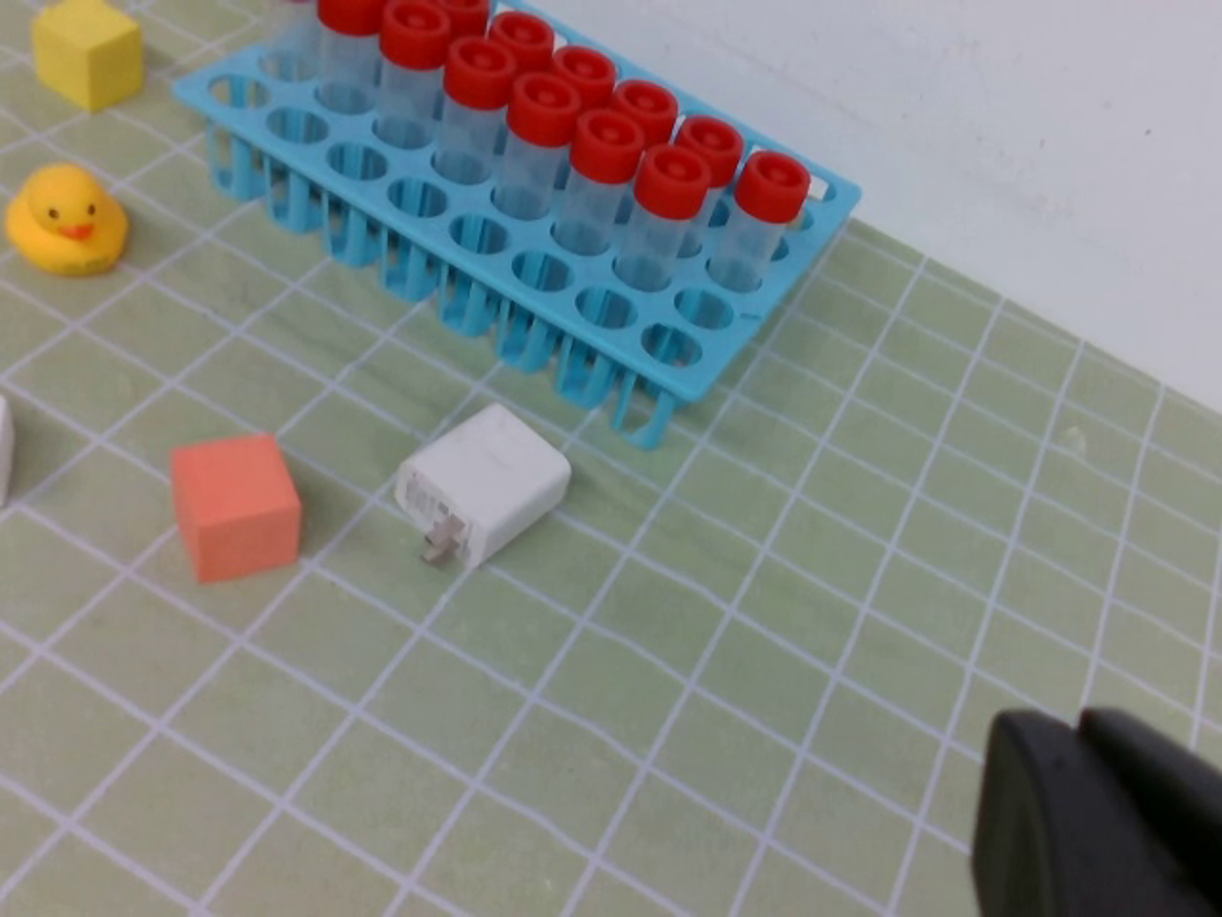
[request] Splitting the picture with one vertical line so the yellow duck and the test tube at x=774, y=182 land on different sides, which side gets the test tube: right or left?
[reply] right
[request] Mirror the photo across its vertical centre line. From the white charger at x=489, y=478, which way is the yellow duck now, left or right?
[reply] right
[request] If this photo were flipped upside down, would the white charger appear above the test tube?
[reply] yes
